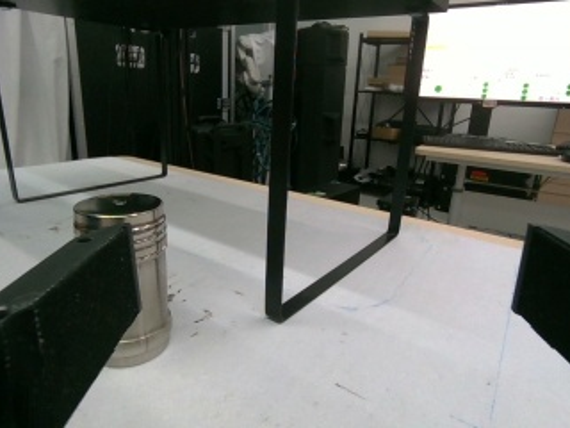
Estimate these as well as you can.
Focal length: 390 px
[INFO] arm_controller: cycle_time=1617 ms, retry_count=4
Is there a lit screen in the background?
Yes, there is.

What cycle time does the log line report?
The log line reports a cycle time of 1617 ms.

Between the spot at (408, 403) and the cylinder at (154, 293), how far is it? Measure in cm. Digits only.
13.1

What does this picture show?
A shiny metal container and a black-legged stand sit on a white-covered table in a cluttered room, with dark gripper jaws at the left and right edges.

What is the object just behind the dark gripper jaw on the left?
A shiny silver metal canister.

